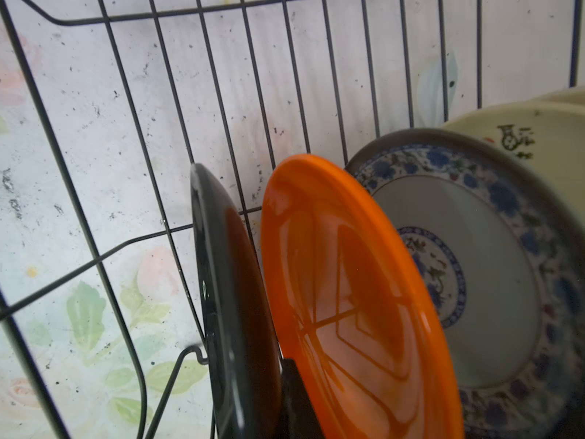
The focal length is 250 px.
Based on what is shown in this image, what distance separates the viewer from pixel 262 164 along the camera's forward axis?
0.189 meters

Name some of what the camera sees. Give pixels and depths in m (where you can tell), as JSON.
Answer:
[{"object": "blue-patterned plate", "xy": [496, 266], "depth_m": 0.110}, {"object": "orange plate", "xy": [344, 284]}, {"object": "cream plate", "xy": [572, 152]}, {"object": "black plate", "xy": [226, 284]}]

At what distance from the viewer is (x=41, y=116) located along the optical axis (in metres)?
0.151

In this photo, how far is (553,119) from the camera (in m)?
0.119

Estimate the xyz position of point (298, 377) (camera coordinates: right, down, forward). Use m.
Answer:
(0.001, 0.046, 0.074)

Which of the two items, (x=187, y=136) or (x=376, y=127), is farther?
(x=376, y=127)

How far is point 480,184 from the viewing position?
0.362ft

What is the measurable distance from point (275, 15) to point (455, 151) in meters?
0.147

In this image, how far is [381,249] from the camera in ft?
0.260

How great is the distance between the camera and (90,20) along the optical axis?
151 millimetres

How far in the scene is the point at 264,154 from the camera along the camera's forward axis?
18.9 cm

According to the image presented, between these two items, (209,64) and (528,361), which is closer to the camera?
(528,361)

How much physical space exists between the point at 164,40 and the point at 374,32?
150 millimetres

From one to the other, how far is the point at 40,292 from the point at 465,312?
27.2 centimetres

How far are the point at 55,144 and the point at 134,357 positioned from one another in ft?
0.526

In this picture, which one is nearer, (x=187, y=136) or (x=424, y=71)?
(x=187, y=136)

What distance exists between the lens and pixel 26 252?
0.158 meters

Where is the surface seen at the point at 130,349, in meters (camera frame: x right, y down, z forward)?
(-0.133, 0.100, 0.185)
